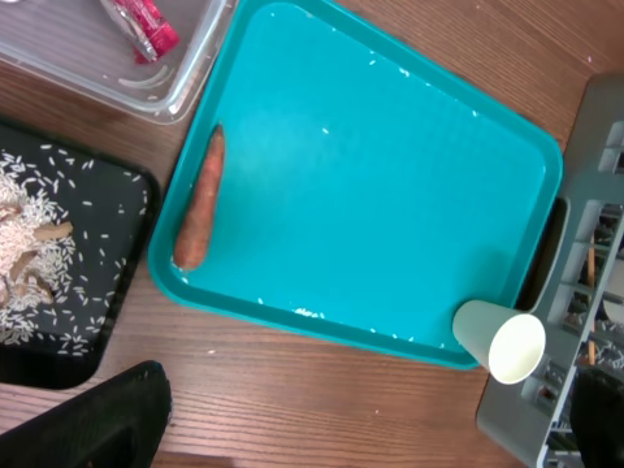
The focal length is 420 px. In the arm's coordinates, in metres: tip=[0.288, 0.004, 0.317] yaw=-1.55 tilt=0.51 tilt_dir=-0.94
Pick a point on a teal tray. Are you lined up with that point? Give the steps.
Teal tray: pixel (391, 177)
Spot straight below the gripper: (224, 215)
Error right in the image: about 0.170 m
Error up in the image: about 0.033 m
Image right, in the arm's axes = (cos(yaw), sin(yaw)) = (cos(-1.55), sin(-1.55)) = (0.021, -1.000)
Image up, in the arm's axes = (-sin(yaw), cos(yaw)) = (1.000, 0.021)
Move = error right * image right + error up * image up = 0.170 * (0.021, -1.000) + 0.033 * (1.000, 0.021) = (0.037, -0.169) m
Goal = tip + move = (0.288, 0.004) + (0.037, -0.169) = (0.325, -0.165) m
Length of the move = sqrt(0.037^2 + (-0.169)^2) = 0.173 m
Lined up (within 0.02 m)? 0.173 >= 0.02, so no
